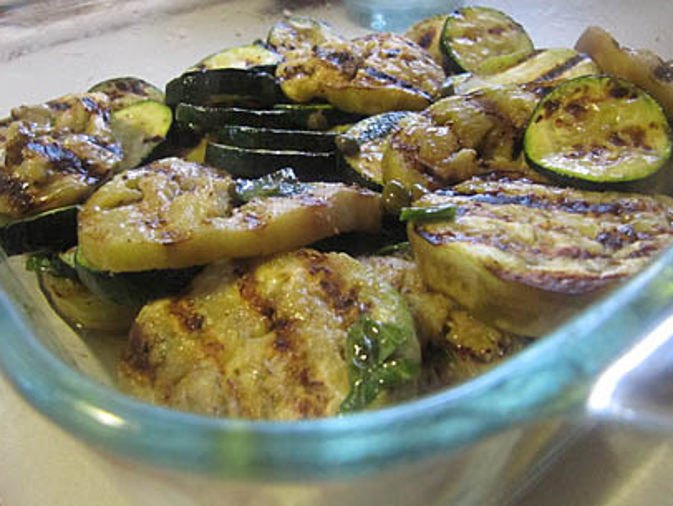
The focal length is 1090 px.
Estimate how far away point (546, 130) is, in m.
0.330
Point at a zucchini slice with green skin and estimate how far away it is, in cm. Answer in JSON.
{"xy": [256, 116], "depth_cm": 37.2}
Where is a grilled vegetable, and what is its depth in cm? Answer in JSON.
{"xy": [208, 219], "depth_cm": 29.7}
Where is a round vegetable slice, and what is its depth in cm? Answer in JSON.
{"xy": [597, 133], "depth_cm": 32.7}
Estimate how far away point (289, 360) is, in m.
0.265
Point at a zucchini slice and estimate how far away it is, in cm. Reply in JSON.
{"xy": [537, 248], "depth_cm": 27.6}
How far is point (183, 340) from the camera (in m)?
0.283
